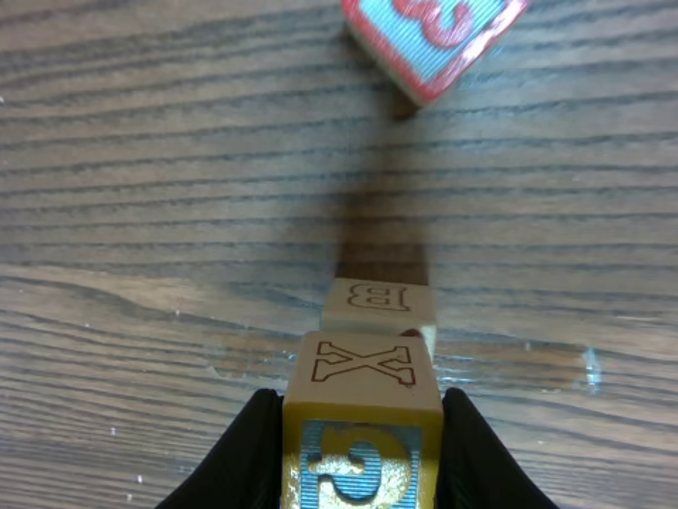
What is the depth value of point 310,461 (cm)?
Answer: The depth is 8.4 cm.
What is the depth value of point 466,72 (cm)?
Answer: The depth is 12.7 cm.
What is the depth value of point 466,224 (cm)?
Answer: The depth is 13.8 cm.
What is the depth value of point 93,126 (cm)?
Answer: The depth is 14.4 cm.
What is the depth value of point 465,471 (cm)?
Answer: The depth is 6.8 cm.
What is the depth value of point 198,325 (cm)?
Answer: The depth is 15.8 cm.
